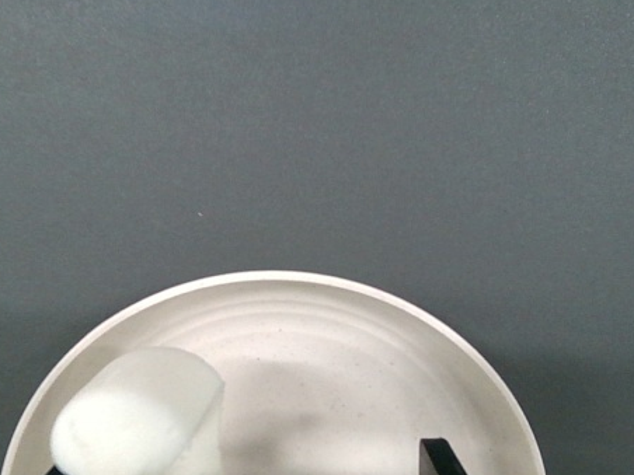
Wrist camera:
So how far is the plate at (406, 348) from point (171, 185)?

About 0.108 m.

Along the viewing direction, how far away is point (460, 20)?

About 0.202 m.

Range to point (399, 299)?

About 0.196 m.

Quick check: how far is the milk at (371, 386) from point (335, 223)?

Not in this picture.

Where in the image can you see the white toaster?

White toaster not visible.

